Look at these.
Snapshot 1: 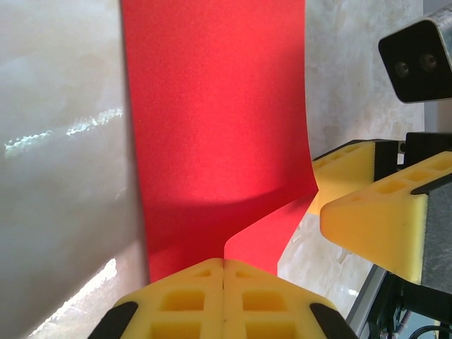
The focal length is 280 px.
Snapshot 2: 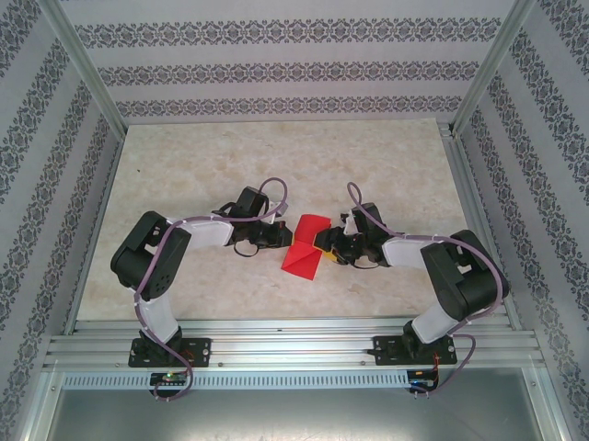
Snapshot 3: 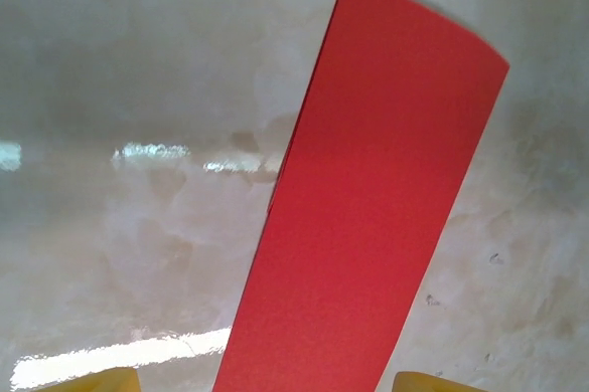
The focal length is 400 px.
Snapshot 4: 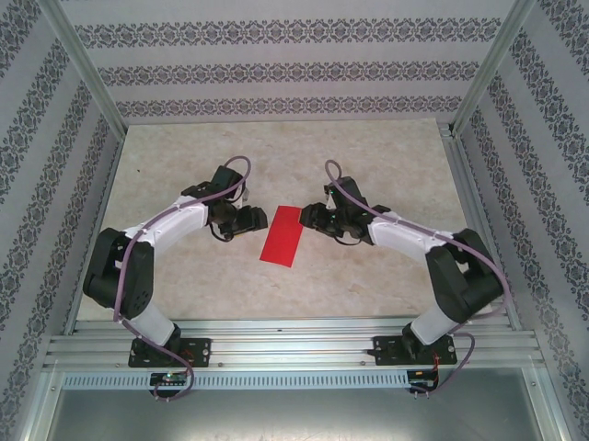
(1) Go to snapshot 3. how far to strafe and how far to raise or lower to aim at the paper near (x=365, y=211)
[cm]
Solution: Lining the jaws up with the paper near (x=365, y=211) requires a translation of 4.7 cm to the right and 0.4 cm up.
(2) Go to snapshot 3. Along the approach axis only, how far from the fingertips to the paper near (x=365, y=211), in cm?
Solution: Along where the gripper points, the separation between its tips and the paper near (x=365, y=211) is 10.5 cm.
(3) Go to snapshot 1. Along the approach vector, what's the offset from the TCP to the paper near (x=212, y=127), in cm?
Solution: The paper near (x=212, y=127) lies ahead of the gripper tips, along the gripper axis, by 5.1 cm.
